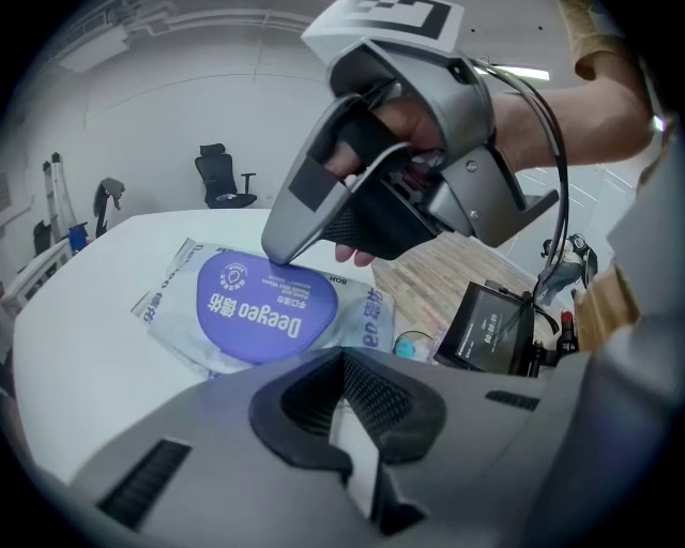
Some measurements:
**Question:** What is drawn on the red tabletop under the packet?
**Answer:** The tabletop isn't red; it is white.

**Question:** Point (437, 250) or point (390, 279): which one is farther away from the camera?
**Answer:** Point (437, 250) is further.

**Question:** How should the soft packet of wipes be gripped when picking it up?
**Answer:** Gently, without crushing it.

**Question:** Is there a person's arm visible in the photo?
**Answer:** Yes, a bare forearm comes in from the upper right.

**Question:** what depth is the point at (222, 177) at
**Answer:** About 1.62 metres from the camera.

**Question:** What's the spatial distance between the point at (222, 177) and point (420, 267)?
**Answer:** 2.73 metres or so.

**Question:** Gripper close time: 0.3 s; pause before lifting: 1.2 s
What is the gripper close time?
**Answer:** The gripper close time is 0.3 s.

